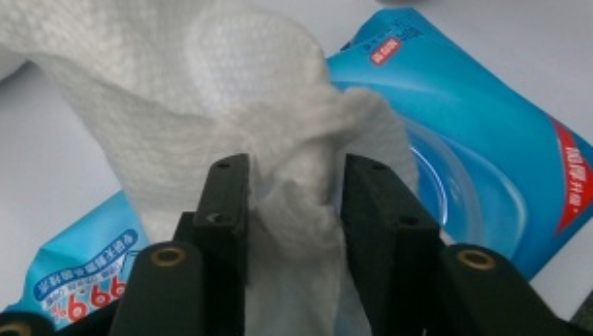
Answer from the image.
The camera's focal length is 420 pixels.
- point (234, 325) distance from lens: 7.7 cm
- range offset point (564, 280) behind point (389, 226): 13.3 cm
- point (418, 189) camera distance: 14.8 cm
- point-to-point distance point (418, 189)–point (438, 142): 1.8 cm
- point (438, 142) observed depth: 15.1 cm
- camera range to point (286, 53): 11.3 cm
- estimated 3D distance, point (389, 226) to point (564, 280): 17.6 cm
